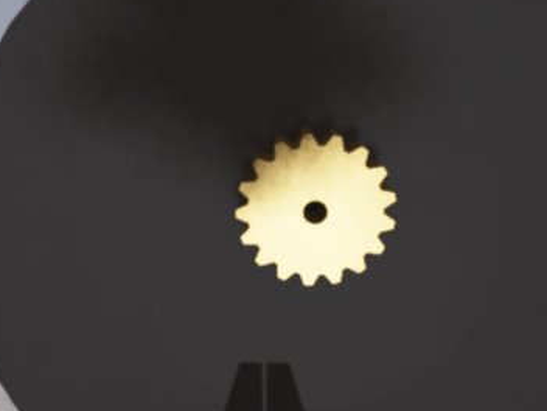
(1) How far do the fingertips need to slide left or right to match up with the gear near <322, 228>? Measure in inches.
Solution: right 0.8 in
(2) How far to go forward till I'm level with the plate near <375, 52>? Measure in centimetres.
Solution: 7.0 cm
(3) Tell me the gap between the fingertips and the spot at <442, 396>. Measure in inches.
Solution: 4.8 in
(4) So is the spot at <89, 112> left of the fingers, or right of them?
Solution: left
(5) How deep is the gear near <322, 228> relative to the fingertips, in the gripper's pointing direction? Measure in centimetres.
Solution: 6.5 cm
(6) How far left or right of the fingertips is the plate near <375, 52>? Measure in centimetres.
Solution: right 3.7 cm
